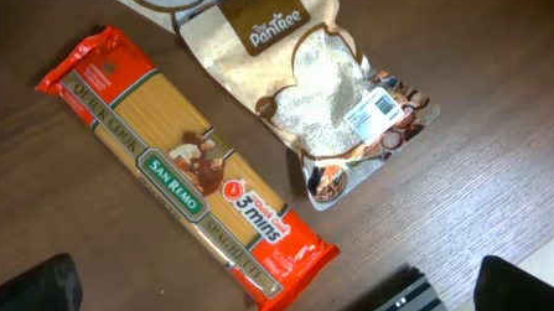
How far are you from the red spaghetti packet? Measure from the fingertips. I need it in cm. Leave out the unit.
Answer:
28.7
